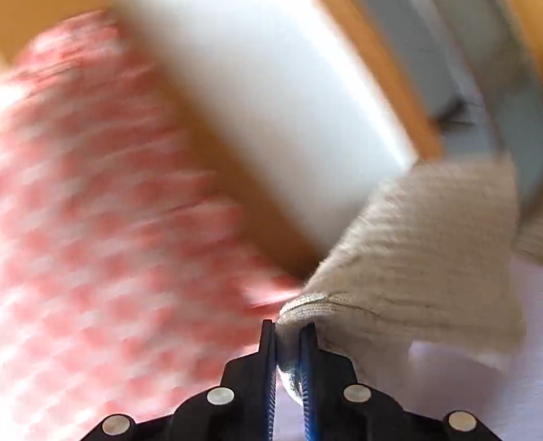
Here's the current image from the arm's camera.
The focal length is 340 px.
[INFO] the spot at pixel x=60, y=63 depth: 11 inches.
[INFO] distance between the spot at pixel x=122, y=421 and the spot at pixel x=388, y=64: 18 inches.
[INFO] the spot at pixel x=273, y=188 depth: 16 inches.
[INFO] measured depth of the spot at pixel x=388, y=64: 15 inches.
[INFO] estimated depth of the spot at pixel x=537, y=277: 8 inches.
[INFO] farther target (the spot at pixel x=122, y=421, the spot at pixel x=117, y=59): The spot at pixel x=117, y=59.
[INFO] distance camera to the spot at pixel x=75, y=401: 11 inches.
